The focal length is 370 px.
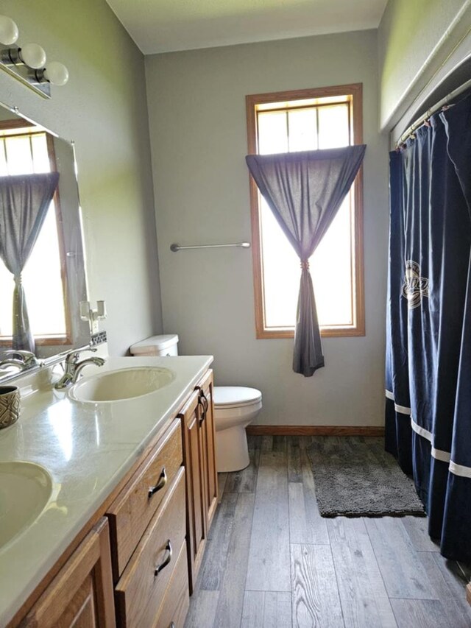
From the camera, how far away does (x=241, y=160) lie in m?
2.64

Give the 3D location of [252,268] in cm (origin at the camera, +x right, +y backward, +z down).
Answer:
(13, -270, -33)

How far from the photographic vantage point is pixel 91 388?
1514 millimetres

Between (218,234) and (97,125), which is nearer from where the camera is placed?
(97,125)

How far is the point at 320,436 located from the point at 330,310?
0.94 metres

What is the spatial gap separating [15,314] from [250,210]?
5.84 feet

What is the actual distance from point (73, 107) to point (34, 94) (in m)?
0.30

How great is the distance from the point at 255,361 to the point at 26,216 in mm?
1818

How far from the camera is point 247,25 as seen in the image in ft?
7.75

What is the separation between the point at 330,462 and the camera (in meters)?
2.38

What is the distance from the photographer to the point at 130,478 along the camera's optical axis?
88cm

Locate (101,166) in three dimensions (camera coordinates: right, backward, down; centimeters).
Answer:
(-71, -199, -79)

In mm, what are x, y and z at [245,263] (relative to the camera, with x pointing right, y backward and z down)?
(72, -2703, -369)

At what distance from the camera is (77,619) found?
2.10ft

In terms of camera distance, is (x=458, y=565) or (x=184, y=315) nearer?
(x=458, y=565)

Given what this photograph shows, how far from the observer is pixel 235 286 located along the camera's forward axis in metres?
2.73

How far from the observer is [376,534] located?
5.72 feet

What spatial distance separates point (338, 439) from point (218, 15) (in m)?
2.89

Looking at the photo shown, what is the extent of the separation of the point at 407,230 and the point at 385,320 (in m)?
0.78

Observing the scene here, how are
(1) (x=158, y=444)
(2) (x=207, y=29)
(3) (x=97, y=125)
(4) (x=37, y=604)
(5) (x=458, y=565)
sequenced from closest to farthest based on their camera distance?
(4) (x=37, y=604) < (1) (x=158, y=444) < (5) (x=458, y=565) < (3) (x=97, y=125) < (2) (x=207, y=29)

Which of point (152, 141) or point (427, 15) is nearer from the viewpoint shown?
point (427, 15)

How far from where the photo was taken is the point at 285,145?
2646 millimetres

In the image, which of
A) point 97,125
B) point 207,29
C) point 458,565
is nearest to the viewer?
point 458,565
